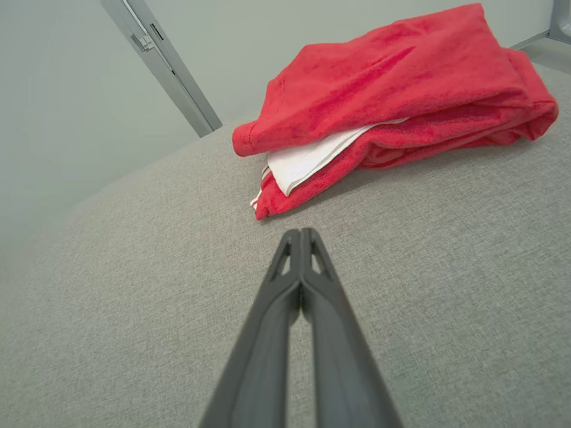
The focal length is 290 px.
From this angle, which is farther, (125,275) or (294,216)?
(125,275)

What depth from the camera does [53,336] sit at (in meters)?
0.260

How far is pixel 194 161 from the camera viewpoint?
0.378m

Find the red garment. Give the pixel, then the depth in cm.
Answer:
(391, 100), 19.0 cm

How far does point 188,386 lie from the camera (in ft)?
0.603

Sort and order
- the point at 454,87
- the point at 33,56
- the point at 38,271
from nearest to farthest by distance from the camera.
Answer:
the point at 454,87
the point at 38,271
the point at 33,56

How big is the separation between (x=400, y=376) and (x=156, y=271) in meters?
0.205

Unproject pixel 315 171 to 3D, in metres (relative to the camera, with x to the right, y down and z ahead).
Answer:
(0.023, -0.032, 0.216)

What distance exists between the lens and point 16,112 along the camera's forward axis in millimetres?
624

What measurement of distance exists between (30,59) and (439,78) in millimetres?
753

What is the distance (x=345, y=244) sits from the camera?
0.650ft

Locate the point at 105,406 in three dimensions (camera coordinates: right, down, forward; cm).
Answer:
(-12.2, 13.1, 19.8)

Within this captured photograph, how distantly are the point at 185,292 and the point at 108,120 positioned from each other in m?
0.621

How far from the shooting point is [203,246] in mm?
253

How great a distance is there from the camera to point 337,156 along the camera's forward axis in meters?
0.213

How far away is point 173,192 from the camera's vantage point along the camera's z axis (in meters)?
0.339

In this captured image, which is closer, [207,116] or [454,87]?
[454,87]

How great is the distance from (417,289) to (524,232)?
0.067m
